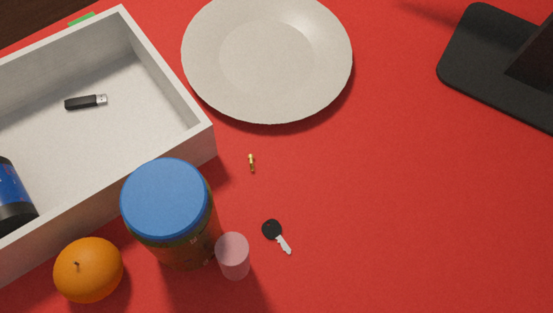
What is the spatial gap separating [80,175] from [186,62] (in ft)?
0.62

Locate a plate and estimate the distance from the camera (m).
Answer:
(267, 58), 0.556 m

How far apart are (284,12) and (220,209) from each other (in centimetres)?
30.0

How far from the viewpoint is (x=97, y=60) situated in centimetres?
52.4

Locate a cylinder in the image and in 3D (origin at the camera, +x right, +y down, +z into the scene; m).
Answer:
[233, 255], at (-0.038, 0.087, 0.360)

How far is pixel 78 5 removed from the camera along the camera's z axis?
179.1 centimetres

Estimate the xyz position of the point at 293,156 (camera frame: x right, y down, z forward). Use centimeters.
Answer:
(2.0, 0.0, 50.1)

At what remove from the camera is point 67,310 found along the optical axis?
0.41 meters

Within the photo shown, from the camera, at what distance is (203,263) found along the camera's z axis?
422 millimetres

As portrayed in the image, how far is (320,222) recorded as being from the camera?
1.535 ft

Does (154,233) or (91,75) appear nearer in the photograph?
(154,233)

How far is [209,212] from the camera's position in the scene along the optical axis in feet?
1.12

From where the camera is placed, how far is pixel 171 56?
1.816 ft

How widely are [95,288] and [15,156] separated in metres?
0.21

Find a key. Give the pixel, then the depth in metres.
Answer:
[274, 233], 0.456 metres

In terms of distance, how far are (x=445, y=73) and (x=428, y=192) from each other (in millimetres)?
173

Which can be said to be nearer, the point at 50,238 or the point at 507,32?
the point at 50,238

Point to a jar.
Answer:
(171, 212)

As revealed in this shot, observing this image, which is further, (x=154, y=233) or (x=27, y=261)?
(x=27, y=261)

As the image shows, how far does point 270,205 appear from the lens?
1.553 feet

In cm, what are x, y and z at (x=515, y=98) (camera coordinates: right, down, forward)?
(31.6, -7.7, 54.3)
